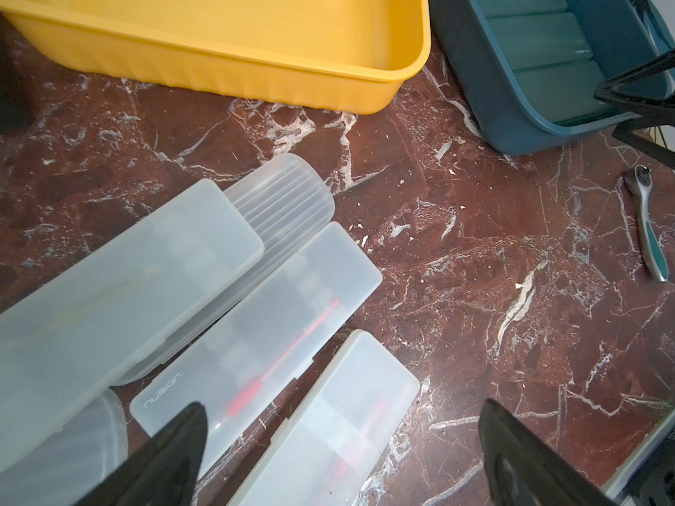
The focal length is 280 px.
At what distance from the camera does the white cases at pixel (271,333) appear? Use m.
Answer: Roughly 0.226 m from the viewpoint.
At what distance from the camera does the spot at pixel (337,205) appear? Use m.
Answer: Roughly 0.282 m from the viewpoint.
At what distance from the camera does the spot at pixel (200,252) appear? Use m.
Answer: Roughly 0.204 m from the viewpoint.
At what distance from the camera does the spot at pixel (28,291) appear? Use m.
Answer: Roughly 0.213 m from the viewpoint.
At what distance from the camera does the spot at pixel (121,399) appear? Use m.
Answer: Roughly 0.211 m from the viewpoint.
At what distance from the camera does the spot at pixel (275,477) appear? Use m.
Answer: Roughly 0.201 m from the viewpoint.
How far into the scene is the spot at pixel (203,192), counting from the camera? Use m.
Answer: That's 0.210 m.
